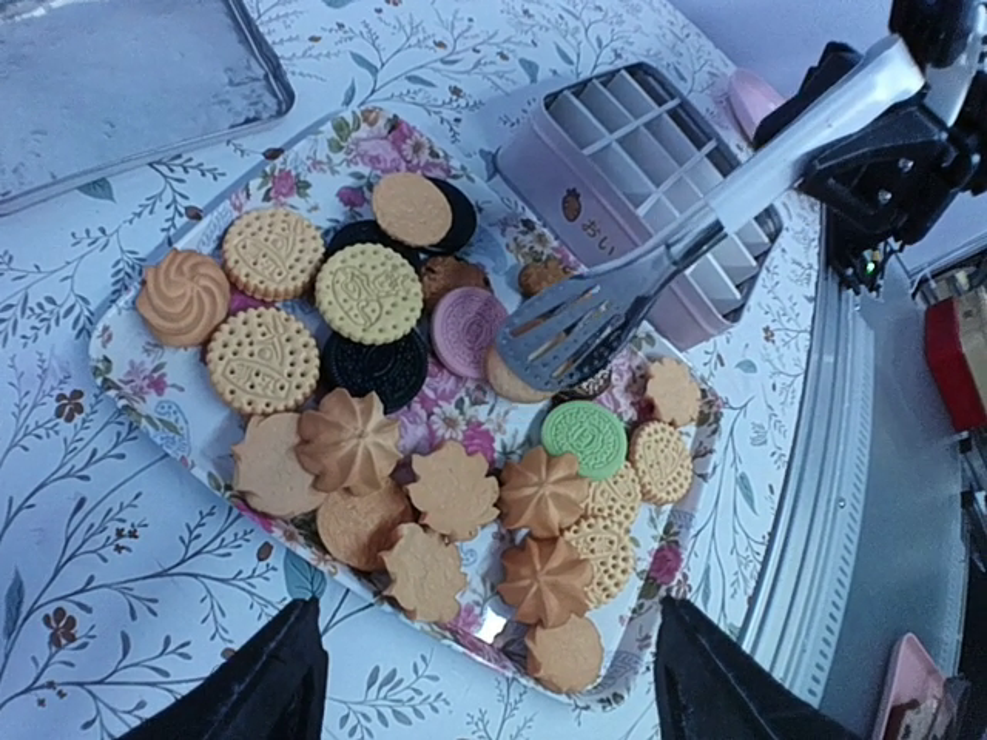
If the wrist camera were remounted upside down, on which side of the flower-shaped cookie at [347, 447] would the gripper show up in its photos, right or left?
Left.
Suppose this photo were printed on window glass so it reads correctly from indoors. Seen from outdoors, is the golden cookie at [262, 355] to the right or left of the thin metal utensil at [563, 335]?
Right.
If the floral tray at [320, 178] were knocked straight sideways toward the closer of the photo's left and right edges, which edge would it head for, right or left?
Left.
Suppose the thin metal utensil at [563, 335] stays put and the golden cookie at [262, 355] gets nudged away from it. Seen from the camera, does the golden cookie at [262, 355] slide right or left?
Left.
